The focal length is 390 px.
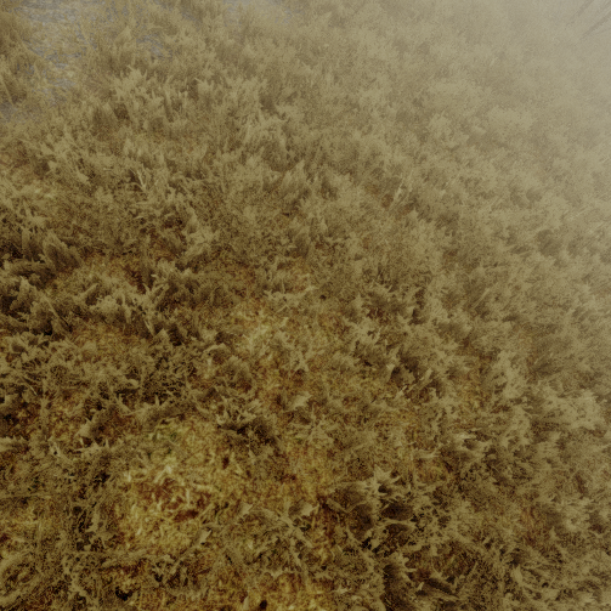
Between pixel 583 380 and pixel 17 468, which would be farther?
pixel 583 380

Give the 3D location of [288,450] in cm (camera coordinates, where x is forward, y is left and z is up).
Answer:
(314, 13, -118)

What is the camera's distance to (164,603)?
8.13 ft

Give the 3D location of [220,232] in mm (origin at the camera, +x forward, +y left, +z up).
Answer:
(3545, 740, 640)

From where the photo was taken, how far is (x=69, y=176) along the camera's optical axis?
3522 mm

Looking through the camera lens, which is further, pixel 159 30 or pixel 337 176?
pixel 159 30

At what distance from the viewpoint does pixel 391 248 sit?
4.25m

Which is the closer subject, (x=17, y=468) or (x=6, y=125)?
(x=17, y=468)

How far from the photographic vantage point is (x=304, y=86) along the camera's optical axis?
5.40 metres

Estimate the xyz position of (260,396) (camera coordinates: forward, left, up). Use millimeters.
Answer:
(3292, 369, -775)

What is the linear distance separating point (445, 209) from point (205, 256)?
284 cm

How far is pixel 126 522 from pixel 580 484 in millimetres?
4151

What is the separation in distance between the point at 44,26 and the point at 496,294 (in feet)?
18.4

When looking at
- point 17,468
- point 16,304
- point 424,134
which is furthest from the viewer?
point 424,134

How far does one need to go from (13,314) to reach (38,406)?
77cm

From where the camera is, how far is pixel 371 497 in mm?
2754

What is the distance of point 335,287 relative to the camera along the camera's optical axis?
3894mm

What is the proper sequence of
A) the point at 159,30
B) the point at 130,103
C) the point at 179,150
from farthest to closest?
the point at 159,30 > the point at 179,150 > the point at 130,103

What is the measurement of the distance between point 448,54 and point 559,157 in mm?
2568

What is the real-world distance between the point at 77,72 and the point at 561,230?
242 inches

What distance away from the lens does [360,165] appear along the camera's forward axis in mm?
4670

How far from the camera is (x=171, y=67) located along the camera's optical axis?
4523 millimetres

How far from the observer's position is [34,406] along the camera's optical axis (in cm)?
284
